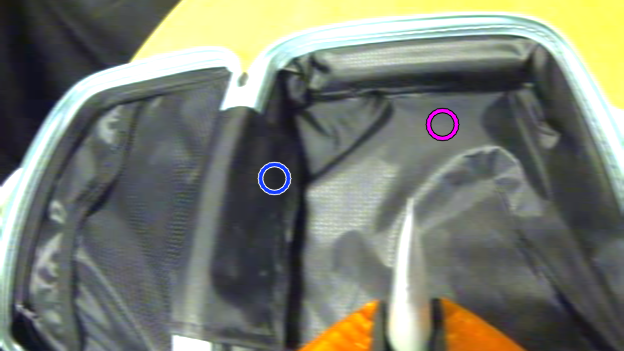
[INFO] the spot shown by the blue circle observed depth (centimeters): 24.0
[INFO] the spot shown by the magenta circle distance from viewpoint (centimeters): 26.0
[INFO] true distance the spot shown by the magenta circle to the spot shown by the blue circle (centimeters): 13.0
